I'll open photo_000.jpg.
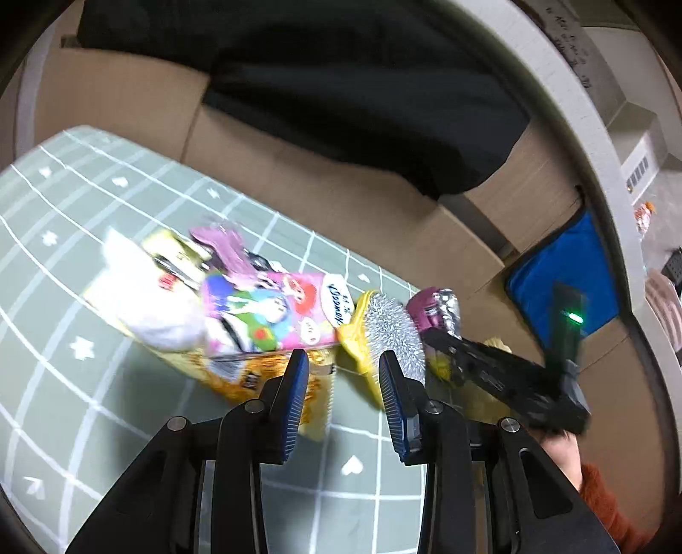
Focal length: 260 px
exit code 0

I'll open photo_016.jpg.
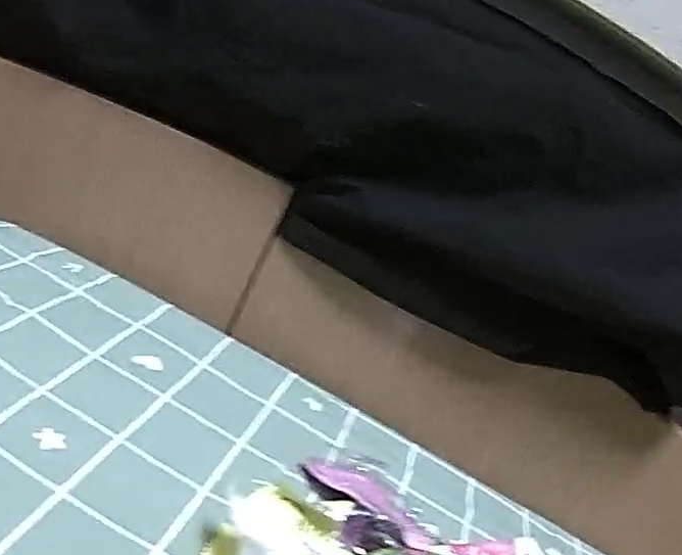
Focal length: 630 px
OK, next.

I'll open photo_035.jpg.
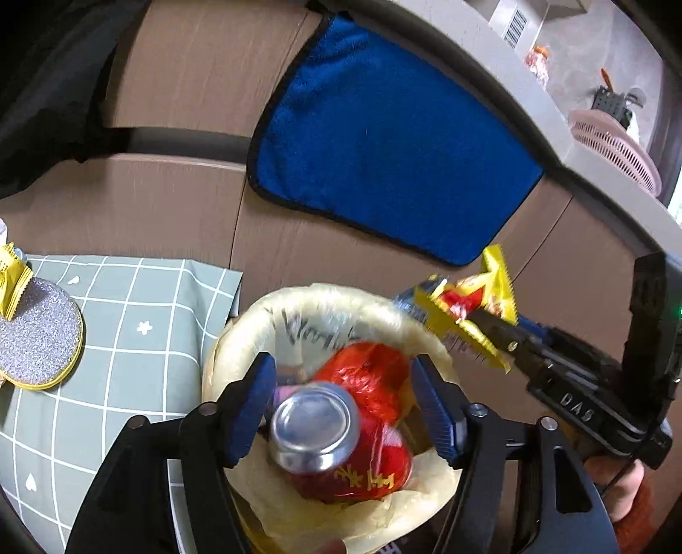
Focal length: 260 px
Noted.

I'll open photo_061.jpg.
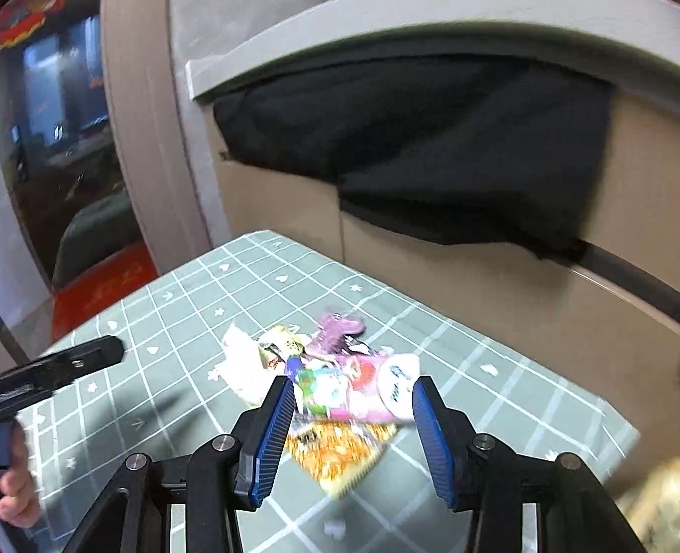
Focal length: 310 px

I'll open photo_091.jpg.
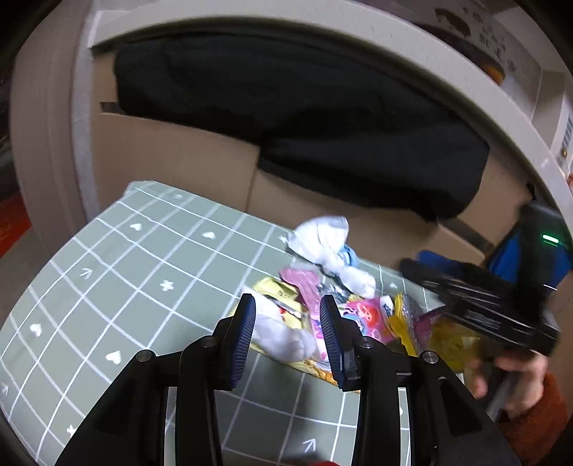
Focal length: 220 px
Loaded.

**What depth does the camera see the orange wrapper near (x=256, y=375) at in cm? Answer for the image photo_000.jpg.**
~15.1 cm

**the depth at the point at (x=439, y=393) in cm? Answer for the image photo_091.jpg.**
~4.5 cm

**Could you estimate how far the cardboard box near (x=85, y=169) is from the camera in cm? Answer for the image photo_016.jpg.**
~42.9 cm

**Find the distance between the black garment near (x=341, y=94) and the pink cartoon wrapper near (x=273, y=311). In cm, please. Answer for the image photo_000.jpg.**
~18.9 cm

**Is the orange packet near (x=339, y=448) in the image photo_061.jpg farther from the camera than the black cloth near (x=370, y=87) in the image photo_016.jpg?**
no

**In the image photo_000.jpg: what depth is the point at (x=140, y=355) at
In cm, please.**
~11.5 cm

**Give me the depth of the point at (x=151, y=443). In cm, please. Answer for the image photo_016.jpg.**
~28.2 cm

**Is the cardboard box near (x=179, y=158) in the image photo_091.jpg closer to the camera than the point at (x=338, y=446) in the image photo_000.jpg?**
no

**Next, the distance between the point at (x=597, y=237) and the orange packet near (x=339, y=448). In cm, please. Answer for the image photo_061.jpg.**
~25.7 cm

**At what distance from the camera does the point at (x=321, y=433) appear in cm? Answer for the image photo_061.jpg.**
~21.2 cm

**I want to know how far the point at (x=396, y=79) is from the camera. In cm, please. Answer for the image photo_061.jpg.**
~23.8 cm

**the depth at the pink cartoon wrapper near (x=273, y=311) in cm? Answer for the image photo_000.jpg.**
~15.2 cm

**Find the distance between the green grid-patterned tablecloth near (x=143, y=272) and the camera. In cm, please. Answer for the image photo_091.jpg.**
~20.4 cm

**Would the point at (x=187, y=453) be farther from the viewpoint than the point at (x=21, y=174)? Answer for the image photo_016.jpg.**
no

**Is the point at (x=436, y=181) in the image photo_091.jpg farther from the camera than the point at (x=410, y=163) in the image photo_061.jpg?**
no

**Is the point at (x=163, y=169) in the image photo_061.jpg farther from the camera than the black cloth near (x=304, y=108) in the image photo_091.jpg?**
yes

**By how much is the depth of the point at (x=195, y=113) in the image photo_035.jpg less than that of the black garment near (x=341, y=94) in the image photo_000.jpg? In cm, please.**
3.1 cm

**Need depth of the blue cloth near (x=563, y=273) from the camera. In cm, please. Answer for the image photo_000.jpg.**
~29.6 cm

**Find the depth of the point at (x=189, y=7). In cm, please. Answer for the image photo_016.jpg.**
~36.7 cm

